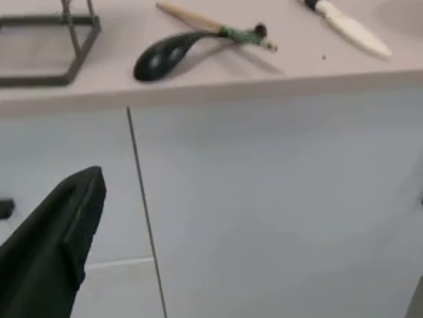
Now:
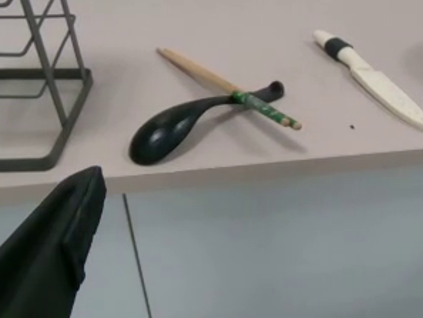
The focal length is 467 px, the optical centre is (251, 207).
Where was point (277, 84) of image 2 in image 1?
[260, 27]
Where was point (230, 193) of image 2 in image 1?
[219, 111]
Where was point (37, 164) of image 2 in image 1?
[57, 81]
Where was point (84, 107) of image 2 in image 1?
[95, 44]
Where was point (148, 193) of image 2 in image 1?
[149, 108]
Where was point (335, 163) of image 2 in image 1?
[308, 82]
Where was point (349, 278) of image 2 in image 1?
[328, 204]
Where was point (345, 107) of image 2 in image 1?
[320, 44]
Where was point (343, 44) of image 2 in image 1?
out of view
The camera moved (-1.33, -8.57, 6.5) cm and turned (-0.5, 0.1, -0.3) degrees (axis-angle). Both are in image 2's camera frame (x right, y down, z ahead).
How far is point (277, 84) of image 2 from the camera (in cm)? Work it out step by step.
Match in image 1: (260, 27)
Lens distortion: small
Corrected for the turn = (260, 27) rotated by (0.5, -0.1, 0.3) degrees = (260, 22)
Shift in y = 22 − 84 = -62 px
Pixels from centre = 22 − 207 = -185 px
Depth = (focal length × move down − pixels from centre × move ahead) ÷ shift = (467 × (-8.57) − (-185) × 6.5) ÷ (-62) = (-4002.19 − (-1202.5)) ÷ (-62) = -2799.69 ÷ (-62) = 45.2 cm
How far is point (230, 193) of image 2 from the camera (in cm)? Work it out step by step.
Match in image 1: (219, 111)
Lens distortion: small
Corrected for the turn = (219, 111) rotated by (0.5, -0.1, 0.3) degrees = (219, 107)
Shift in y = 107 − 193 = -86 px
Pixels from centre = 107 − 207 = -100 px
Depth = (focal length × move down − pixels from centre × move ahead) ÷ shift = (467 × (-8.57) − (-100) × 6.5) ÷ (-86) = (-4002.19 − (-650)) ÷ (-86) = -3352.19 ÷ (-86) = 39.0 cm
